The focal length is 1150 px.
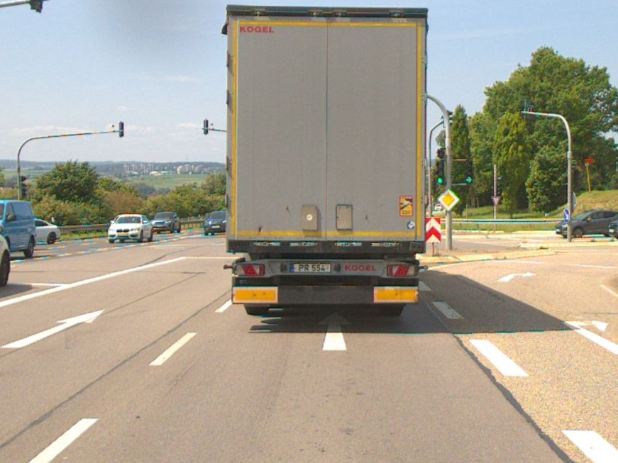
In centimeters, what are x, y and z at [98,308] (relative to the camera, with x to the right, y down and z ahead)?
(-330, 115, 1824)

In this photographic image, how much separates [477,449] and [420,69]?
705 centimetres

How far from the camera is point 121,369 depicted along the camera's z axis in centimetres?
1125

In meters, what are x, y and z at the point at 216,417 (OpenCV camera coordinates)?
(-0.69, 1.33, 8.68)

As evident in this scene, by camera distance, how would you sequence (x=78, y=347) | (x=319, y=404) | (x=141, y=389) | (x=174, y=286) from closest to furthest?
(x=319, y=404)
(x=141, y=389)
(x=78, y=347)
(x=174, y=286)

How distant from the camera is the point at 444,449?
7.52 m

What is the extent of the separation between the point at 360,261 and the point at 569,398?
8.37m

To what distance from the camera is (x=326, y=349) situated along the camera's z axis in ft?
42.6

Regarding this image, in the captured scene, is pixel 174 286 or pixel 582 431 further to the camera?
pixel 174 286

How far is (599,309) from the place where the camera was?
738 inches

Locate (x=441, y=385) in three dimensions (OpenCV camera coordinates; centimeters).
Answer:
(119, 132, 1028)

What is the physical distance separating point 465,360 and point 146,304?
324 inches

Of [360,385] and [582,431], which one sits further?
[360,385]

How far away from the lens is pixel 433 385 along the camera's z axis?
10.3m

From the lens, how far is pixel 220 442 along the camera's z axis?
25.6 ft

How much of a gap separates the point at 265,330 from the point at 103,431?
6.62m

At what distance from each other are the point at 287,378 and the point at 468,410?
2.29m

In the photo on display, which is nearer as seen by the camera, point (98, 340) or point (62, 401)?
point (62, 401)

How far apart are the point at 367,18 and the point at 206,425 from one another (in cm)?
714

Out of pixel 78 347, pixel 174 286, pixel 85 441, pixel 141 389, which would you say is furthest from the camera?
pixel 174 286

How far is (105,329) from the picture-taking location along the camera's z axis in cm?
1514

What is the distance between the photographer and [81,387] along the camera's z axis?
10.2m

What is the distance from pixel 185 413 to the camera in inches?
356
